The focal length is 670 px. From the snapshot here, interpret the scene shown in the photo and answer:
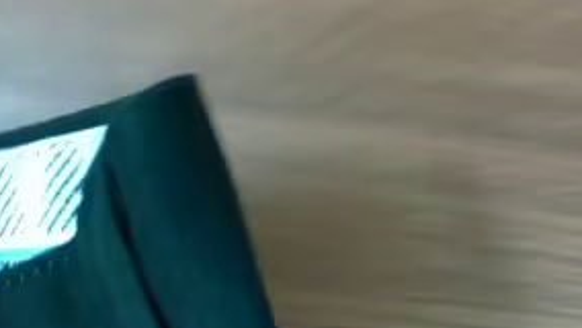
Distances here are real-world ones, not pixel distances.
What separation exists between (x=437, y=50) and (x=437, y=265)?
0.048m

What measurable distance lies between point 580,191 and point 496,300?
0.028 m

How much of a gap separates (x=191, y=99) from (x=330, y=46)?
0.112 feet

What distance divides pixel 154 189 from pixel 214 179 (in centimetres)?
1.3

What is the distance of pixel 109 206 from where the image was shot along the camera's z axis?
14.6 centimetres

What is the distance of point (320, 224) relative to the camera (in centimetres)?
14.5

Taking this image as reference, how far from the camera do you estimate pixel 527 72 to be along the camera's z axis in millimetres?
146

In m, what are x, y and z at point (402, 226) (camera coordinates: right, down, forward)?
(0.024, 0.014, 0.142)

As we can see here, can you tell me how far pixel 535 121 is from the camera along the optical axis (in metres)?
0.143

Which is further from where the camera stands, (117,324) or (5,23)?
(5,23)

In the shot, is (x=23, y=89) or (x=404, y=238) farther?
(x=23, y=89)

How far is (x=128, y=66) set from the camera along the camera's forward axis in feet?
0.530

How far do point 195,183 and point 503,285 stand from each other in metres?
0.069

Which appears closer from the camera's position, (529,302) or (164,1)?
(529,302)

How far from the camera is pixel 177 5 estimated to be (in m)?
0.164

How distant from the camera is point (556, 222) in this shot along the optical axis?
0.137m

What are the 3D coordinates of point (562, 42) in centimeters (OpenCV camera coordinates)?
(5.8, -2.6, 14.7)

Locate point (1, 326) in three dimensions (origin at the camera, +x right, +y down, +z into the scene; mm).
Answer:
(-65, 36, 143)

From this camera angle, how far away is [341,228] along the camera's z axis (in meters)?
0.144

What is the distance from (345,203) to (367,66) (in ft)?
0.104

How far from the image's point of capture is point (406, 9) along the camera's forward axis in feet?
0.506
